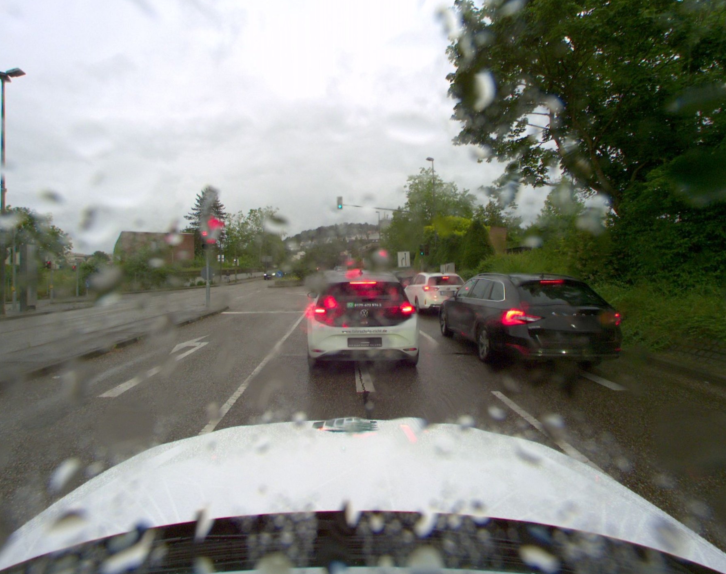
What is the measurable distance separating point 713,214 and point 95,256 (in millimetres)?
43742

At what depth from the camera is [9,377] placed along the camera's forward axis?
17.3 feet

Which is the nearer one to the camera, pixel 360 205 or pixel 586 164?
pixel 586 164

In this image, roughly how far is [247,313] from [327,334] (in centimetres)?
950

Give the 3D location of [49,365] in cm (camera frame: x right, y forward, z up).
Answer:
(-501, 603, -123)

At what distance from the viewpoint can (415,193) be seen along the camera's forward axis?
177 feet

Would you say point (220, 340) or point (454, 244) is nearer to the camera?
point (220, 340)

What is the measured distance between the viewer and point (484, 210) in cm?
7901

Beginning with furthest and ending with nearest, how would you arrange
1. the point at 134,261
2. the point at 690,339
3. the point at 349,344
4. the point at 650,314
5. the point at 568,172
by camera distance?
the point at 134,261 → the point at 568,172 → the point at 650,314 → the point at 690,339 → the point at 349,344

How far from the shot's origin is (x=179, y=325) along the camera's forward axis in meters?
11.0

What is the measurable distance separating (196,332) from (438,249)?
24282mm

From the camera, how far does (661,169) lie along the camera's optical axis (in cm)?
929

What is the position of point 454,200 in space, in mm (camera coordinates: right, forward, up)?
(12516, 56029, 12104)

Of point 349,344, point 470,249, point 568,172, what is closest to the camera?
point 349,344

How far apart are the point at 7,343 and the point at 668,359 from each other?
44.6ft

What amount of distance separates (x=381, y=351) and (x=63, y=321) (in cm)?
1289

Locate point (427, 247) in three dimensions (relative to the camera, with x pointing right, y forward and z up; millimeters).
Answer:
(4580, 29318, 2926)

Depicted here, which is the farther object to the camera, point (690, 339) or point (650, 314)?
point (650, 314)

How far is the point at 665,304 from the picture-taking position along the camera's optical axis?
7.92 meters

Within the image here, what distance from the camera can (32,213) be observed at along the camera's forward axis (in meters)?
68.4

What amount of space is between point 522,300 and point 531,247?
58.3 feet

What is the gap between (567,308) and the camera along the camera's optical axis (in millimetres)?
5616

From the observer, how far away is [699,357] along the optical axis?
6634 mm
